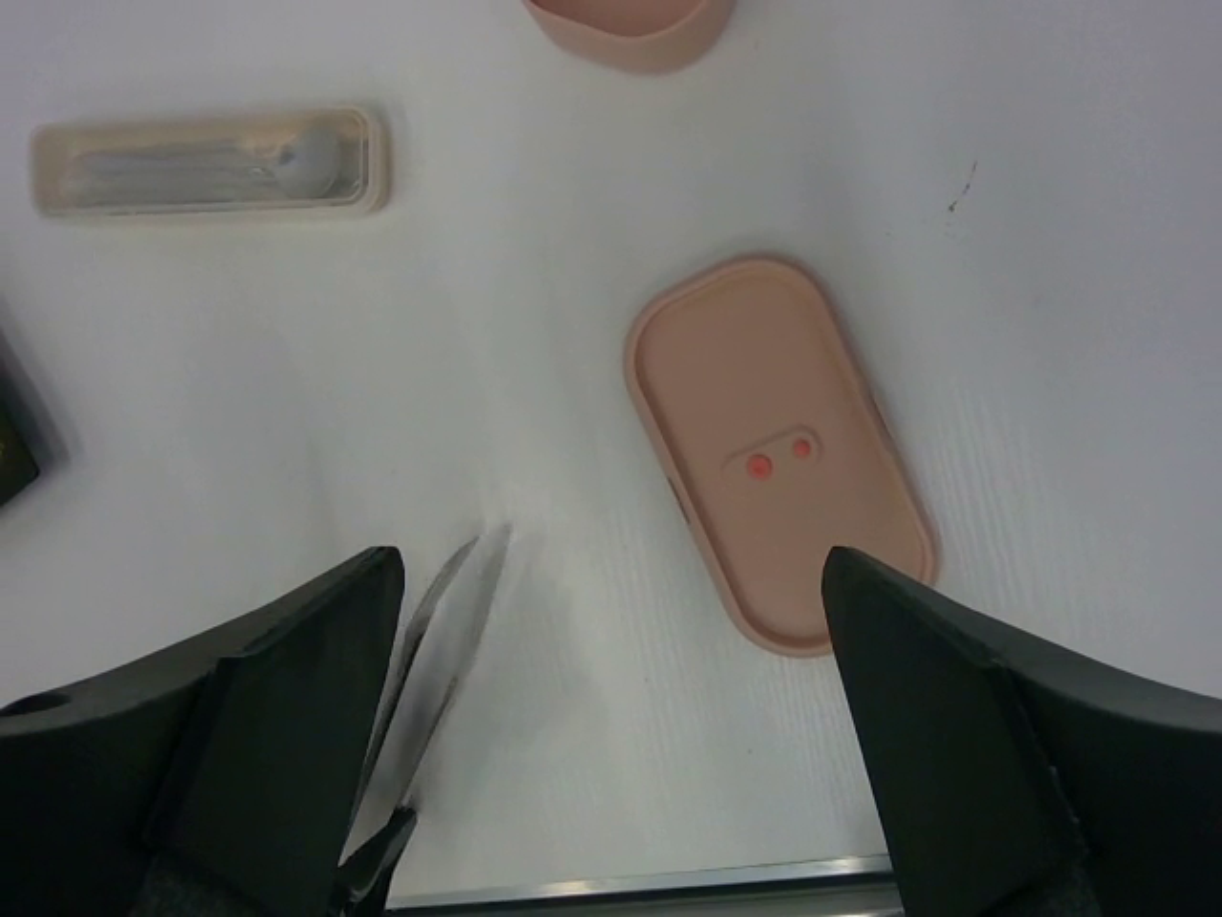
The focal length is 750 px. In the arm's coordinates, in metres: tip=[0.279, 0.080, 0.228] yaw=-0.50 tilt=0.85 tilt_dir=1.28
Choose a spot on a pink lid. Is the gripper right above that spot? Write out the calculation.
Pink lid: pixel (774, 449)
Where the gripper would land: (716, 486)
Gap right in the image ~ 0.027 m
Gap up in the image ~ 0.018 m
Image right, in the arm's axes = (cos(yaw), sin(yaw)) = (cos(-0.50), sin(-0.50)) = (0.878, -0.479)
Image up, in the arm's axes = (-sin(yaw), cos(yaw)) = (0.479, 0.878)
Move = gap right * image right + gap up * image up = 0.027 * (0.878, -0.479) + 0.018 * (0.479, 0.878) = (0.032, 0.003) m
New position = tip + move = (0.279, 0.080) + (0.032, 0.003) = (0.311, 0.083) m
Distance to move = sqrt(0.032**2 + 0.003**2) = 0.032 m
Lined up (within 0.02 m)? 0.032 >= 0.02, so no
